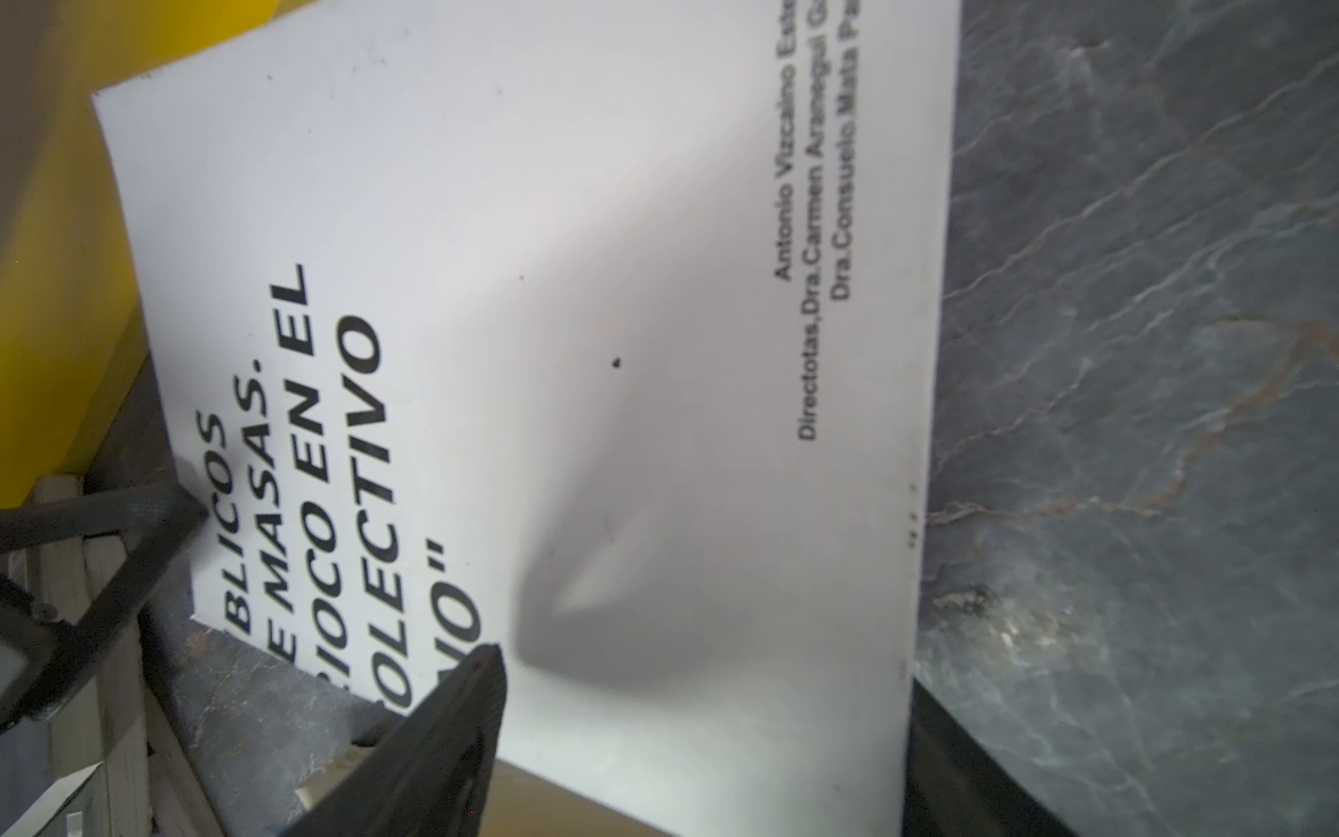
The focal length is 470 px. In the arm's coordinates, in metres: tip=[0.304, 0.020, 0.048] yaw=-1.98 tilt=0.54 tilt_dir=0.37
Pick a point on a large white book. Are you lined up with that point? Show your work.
Large white book: at (541, 251)
Spot straight below the gripper: (670, 670)
Error right in the image: about -0.020 m
Error up in the image: about 0.076 m
Image right, in the arm's axes = (cos(yaw), sin(yaw)) = (cos(-1.98), sin(-1.98)) = (-0.398, -0.917)
Image up, in the arm's axes = (-sin(yaw), cos(yaw)) = (0.917, -0.398)
Move = error right * image right + error up * image up = -0.020 * (-0.398, -0.917) + 0.076 * (0.917, -0.398) = (0.078, -0.012) m
Goal = tip + move = (0.304, 0.020) + (0.078, -0.012) = (0.382, 0.008) m
Length of the move = sqrt(0.078^2 + (-0.012)^2) = 0.079 m
Lined up (within 0.02 m)? 0.079 >= 0.02, so no
